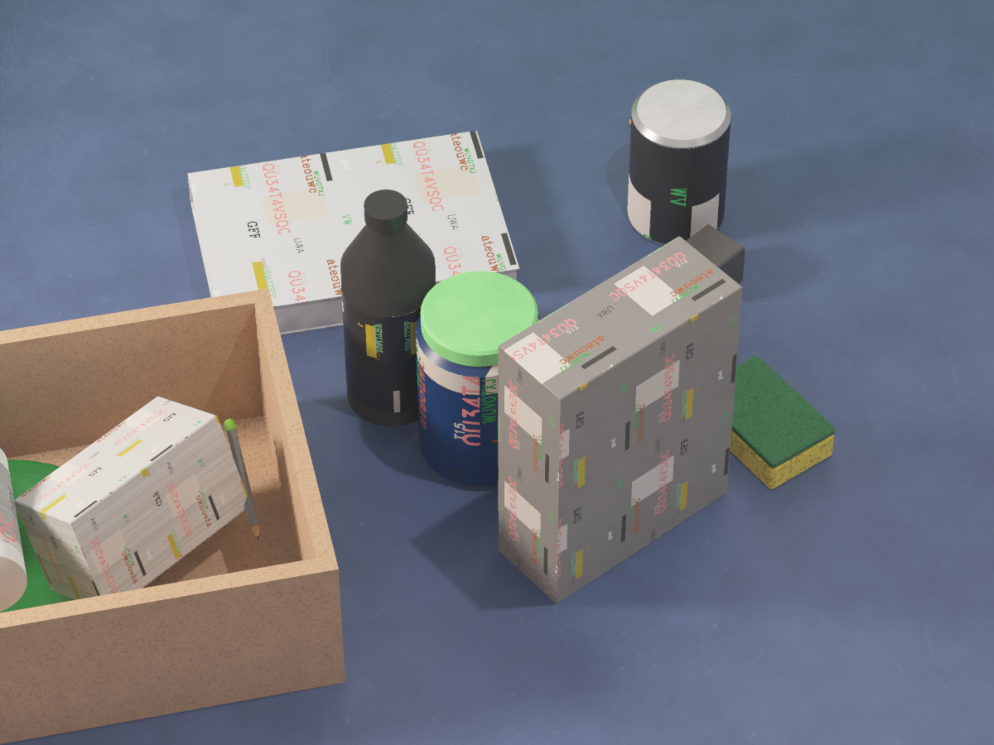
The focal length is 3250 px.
sensor-to-surface at column 60, row 304 distance: 2.43 metres.
distance between the sponge at column 775, row 425 and the book at column 321, row 213: 0.39 metres.
sensor-to-pencil at column 243, row 476 distance: 2.24 metres.
depth of the sponge at column 775, row 425: 2.31 metres.
the box at column 133, row 502 camera range: 2.17 metres.
